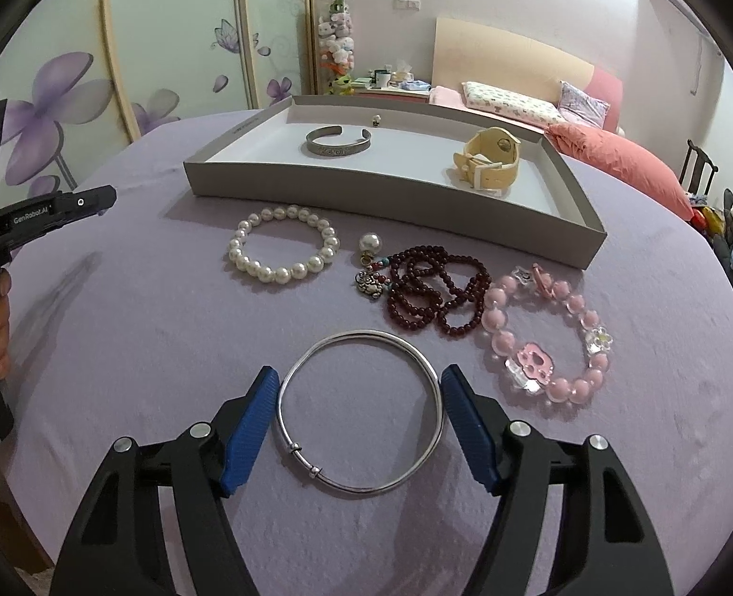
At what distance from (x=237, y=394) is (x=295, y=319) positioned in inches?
1.88

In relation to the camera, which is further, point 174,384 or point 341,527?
point 174,384

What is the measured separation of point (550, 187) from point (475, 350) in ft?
0.702

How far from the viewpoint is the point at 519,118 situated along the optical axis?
1288mm

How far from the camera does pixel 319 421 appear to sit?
0.113 m

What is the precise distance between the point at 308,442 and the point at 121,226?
268mm

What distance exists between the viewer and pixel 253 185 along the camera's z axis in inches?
7.67

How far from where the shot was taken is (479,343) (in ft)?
0.448

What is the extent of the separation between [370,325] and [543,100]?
2.281m

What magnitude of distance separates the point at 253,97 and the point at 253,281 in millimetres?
1573

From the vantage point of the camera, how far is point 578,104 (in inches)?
49.83

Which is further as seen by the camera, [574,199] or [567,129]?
[567,129]

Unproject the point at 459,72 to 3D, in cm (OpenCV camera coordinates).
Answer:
(64.2, -154.3, 148.7)

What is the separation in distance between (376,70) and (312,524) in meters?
2.272

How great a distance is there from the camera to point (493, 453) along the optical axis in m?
0.065

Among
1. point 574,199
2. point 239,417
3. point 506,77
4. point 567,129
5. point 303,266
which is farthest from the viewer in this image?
point 506,77

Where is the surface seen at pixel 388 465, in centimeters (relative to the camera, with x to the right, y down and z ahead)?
(0.9, 6.6, 10.2)

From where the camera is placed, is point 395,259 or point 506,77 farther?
point 506,77

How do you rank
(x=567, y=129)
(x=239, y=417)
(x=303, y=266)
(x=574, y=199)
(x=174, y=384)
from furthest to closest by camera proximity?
(x=567, y=129), (x=574, y=199), (x=303, y=266), (x=174, y=384), (x=239, y=417)

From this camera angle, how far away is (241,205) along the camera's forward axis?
0.677 feet

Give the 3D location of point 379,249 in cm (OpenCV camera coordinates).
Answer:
(0.7, -2.8, 16.8)

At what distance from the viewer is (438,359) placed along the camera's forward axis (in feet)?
0.431

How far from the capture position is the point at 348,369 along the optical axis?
12.8 cm
